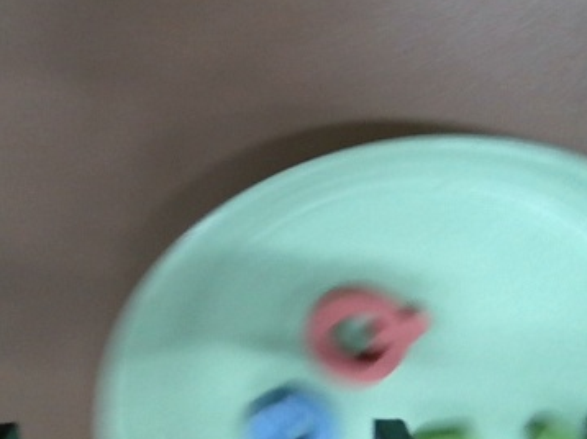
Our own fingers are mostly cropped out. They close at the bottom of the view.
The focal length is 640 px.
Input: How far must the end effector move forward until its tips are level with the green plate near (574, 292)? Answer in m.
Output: 0.032 meters
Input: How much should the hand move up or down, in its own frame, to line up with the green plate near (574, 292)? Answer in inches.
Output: up 1.1 inches
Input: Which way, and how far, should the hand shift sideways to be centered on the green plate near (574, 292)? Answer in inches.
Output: right 4.5 inches
